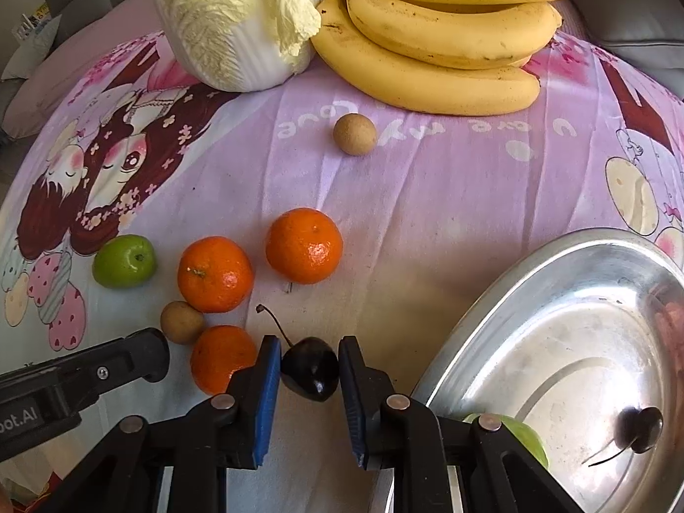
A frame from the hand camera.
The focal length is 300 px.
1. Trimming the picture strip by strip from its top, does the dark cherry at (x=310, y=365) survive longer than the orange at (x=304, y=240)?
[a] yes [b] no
a
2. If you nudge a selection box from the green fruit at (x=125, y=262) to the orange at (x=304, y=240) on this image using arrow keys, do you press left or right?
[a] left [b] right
b
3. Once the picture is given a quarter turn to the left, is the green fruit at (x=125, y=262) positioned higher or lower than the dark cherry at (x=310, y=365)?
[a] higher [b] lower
b
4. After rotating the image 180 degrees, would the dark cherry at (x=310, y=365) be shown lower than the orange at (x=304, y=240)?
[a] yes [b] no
b
